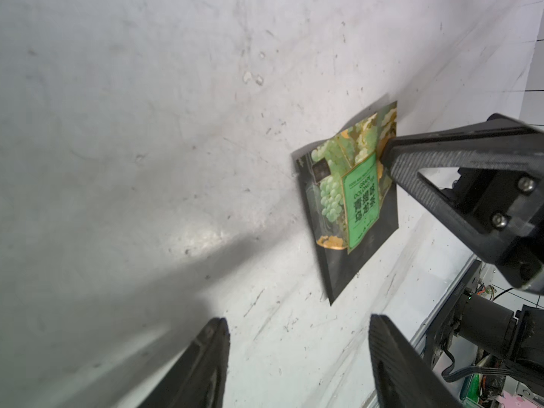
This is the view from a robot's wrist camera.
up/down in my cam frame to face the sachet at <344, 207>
up

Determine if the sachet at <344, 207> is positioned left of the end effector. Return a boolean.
False

